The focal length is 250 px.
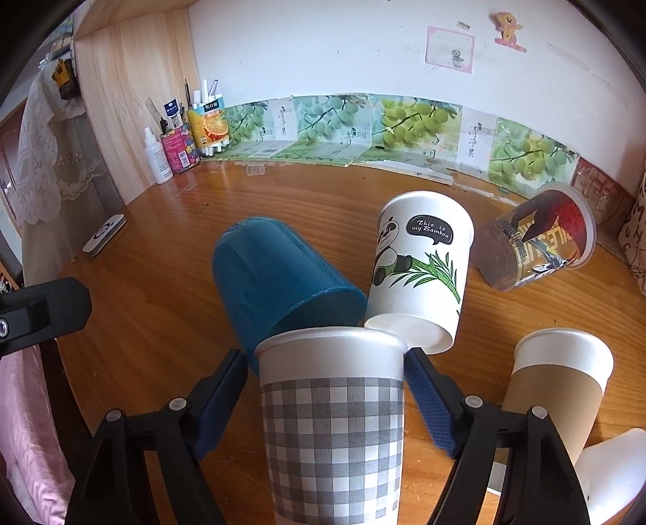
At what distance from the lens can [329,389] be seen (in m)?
0.08

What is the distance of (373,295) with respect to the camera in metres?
0.13

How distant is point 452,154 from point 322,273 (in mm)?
363

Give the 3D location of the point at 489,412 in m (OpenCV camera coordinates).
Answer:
(0.055, 0.043, 0.063)

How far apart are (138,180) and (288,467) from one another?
1.904 ft

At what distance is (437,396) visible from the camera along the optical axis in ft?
0.25

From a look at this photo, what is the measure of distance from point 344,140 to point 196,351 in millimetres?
419

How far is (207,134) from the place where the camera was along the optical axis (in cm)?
41.6

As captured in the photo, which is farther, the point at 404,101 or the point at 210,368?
the point at 404,101

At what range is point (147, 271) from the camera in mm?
229

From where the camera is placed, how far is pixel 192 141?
0.42m

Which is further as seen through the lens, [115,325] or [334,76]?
[334,76]

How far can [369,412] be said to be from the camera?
78 mm

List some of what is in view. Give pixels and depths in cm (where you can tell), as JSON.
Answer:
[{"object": "brown-sleeved cup", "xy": [561, 384]}, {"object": "panda cup", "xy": [420, 271], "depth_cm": 12.0}, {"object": "checked cup", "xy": [333, 420], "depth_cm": 7.5}]

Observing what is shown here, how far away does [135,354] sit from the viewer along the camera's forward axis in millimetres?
161

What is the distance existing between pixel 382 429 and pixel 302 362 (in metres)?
0.04

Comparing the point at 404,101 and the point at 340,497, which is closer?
the point at 340,497

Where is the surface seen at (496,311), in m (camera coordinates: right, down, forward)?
(0.133, 0.021, 0.162)
